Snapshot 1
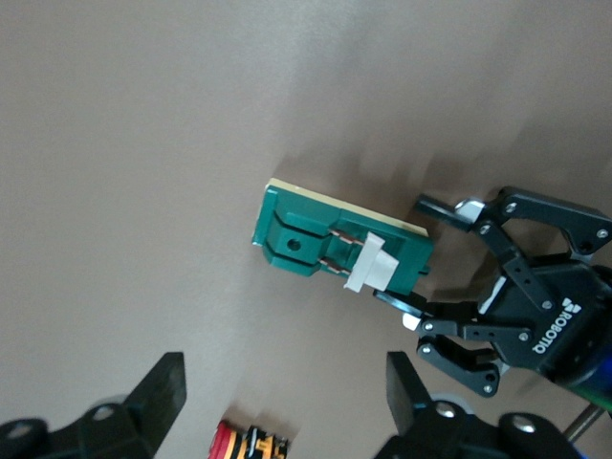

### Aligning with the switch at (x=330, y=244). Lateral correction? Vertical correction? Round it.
right by 0.03 meters / up by 0.04 meters

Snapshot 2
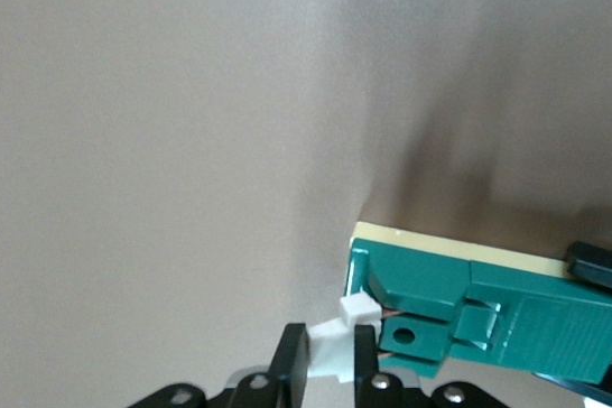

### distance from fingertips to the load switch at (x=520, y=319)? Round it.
approx. 0.08 meters

